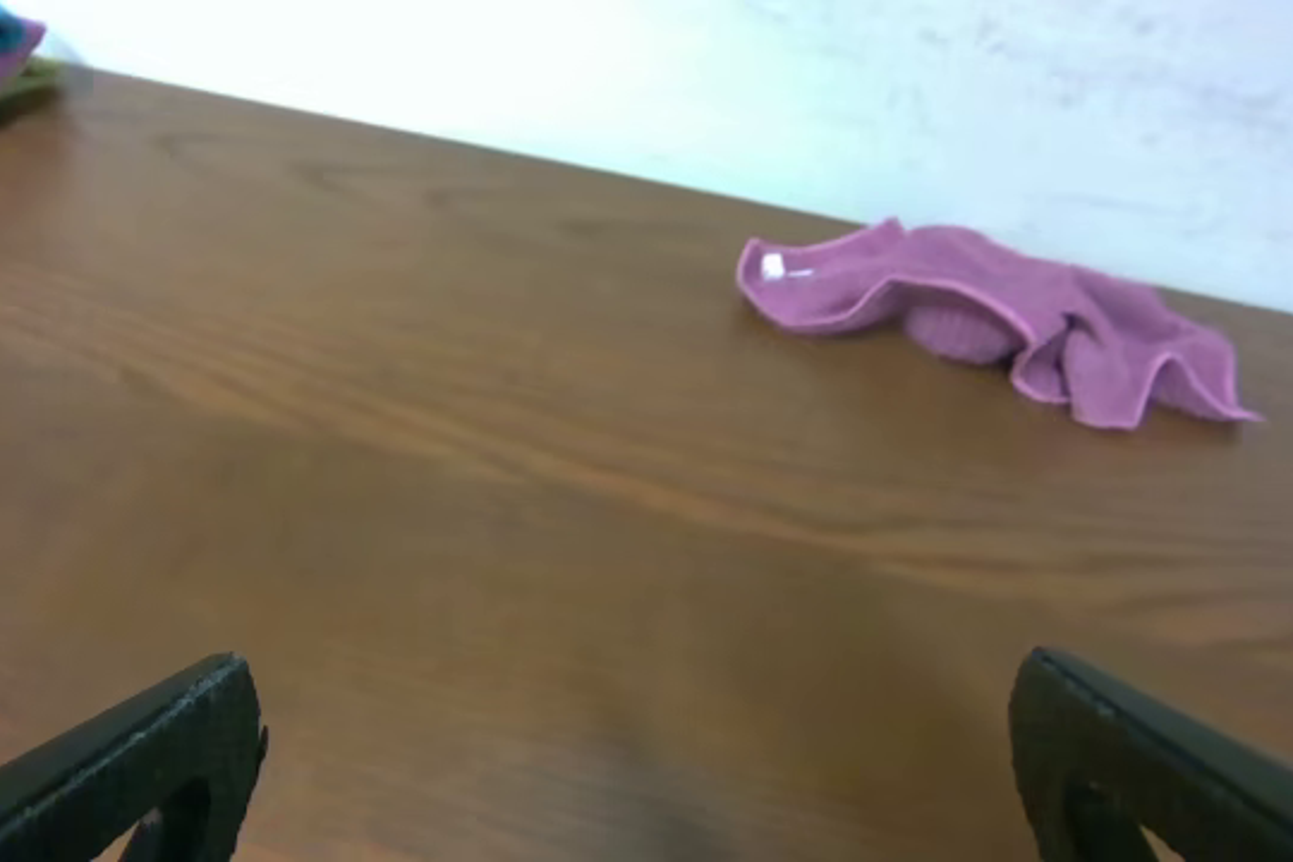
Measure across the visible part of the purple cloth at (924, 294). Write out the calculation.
True span ~ 29.4 cm
Edge pixels: (750, 240), (1234, 392)
Apparent span = sqrt((1234 - 750)**2 + (392 - 240)**2) = 507 px
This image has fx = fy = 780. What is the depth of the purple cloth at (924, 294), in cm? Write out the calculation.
Distance = focal length * true span / apparent span = 780 * 29.4 / 507 = 45.2 cm
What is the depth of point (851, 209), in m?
0.601
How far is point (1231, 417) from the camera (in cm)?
44.0
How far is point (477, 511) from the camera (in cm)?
32.2
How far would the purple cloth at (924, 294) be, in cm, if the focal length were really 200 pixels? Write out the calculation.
Distance = focal length * true span / apparent span = 200 * 29.4 / 507 = 11.6 cm
